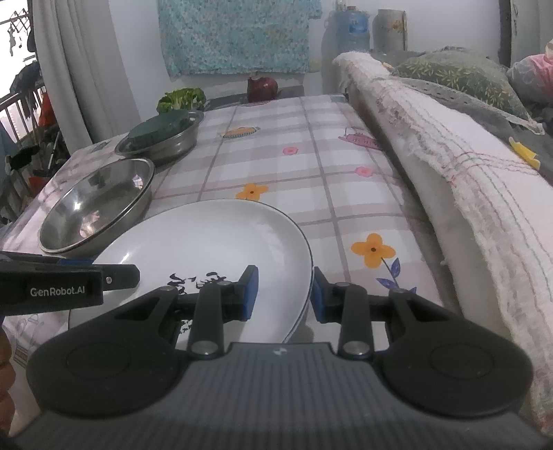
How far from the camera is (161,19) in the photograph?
1614mm

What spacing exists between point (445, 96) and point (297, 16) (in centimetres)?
184.3

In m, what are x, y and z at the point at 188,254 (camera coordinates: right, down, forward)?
(-0.071, 0.033, 0.190)

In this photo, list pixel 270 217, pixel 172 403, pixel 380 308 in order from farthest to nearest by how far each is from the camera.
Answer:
1. pixel 270 217
2. pixel 380 308
3. pixel 172 403

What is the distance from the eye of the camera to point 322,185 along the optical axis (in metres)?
0.281

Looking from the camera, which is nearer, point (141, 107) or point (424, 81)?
point (424, 81)

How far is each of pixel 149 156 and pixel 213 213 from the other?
23.5 centimetres

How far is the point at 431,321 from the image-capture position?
0.217ft

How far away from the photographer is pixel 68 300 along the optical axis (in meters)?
0.098

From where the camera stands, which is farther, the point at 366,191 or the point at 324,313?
the point at 366,191

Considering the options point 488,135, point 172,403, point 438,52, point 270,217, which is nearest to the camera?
point 172,403

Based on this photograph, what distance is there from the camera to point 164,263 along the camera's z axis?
7.31 inches

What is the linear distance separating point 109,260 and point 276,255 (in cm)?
14.0

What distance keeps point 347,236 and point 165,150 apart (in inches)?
11.87

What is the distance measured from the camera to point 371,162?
312 mm

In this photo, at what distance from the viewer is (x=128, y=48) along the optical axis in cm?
137.4

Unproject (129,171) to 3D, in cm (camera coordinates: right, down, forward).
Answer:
(-22.5, -6.1, 33.5)

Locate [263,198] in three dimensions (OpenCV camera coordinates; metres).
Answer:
(-0.019, -0.014, 0.277)

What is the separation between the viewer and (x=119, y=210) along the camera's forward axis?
11.94 inches

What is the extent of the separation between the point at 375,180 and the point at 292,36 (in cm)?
200.0

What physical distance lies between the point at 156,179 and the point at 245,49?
1952 millimetres

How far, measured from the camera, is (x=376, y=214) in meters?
0.235

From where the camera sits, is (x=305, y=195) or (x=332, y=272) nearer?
(x=332, y=272)
